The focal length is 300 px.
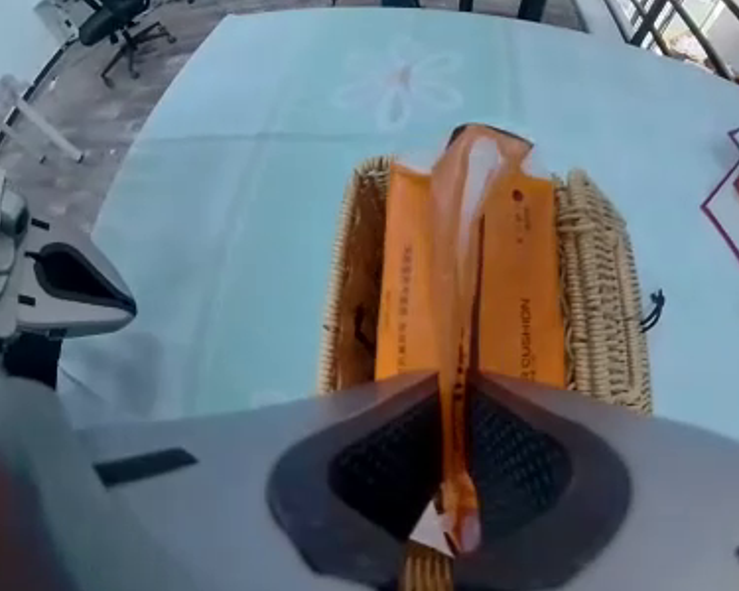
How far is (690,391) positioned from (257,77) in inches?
22.77

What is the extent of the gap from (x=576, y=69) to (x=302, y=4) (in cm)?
224.2

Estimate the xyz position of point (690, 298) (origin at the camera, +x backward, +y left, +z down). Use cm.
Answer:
(-17.1, -28.1, 2.1)

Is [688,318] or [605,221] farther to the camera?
[688,318]

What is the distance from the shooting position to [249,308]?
0.853ft

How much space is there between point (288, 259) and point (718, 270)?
1.353ft

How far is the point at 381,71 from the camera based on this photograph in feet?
0.936

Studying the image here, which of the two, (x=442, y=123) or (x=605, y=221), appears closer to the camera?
(x=605, y=221)

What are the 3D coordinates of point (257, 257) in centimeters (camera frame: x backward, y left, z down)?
(-26.8, 9.9, -3.1)

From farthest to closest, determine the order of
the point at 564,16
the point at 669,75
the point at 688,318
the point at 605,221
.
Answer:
the point at 564,16
the point at 669,75
the point at 688,318
the point at 605,221

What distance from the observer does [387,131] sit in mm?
266

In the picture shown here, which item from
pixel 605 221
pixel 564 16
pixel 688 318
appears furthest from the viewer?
pixel 564 16

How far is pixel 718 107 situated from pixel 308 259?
1.911 feet

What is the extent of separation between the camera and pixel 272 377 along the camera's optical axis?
0.245 m

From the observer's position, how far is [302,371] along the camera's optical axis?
0.787 feet

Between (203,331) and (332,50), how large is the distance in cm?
34.7

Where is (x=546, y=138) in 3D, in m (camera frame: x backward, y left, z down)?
(-0.228, -0.168, -0.152)

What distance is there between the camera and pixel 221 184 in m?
0.295

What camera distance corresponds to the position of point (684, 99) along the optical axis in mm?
189

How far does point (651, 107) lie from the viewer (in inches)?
7.96

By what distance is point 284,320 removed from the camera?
251mm

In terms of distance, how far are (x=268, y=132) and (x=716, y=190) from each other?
1.682 ft

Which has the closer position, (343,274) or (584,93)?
(343,274)
